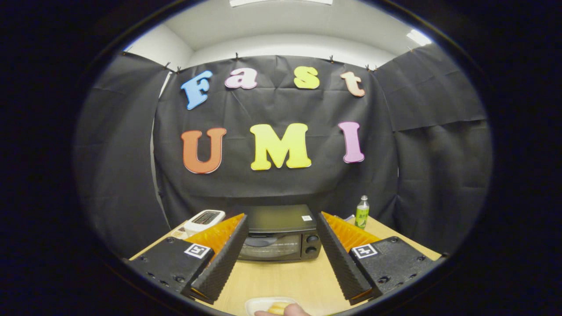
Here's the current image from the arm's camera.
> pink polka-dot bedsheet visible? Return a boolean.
False
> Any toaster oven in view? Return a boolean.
True
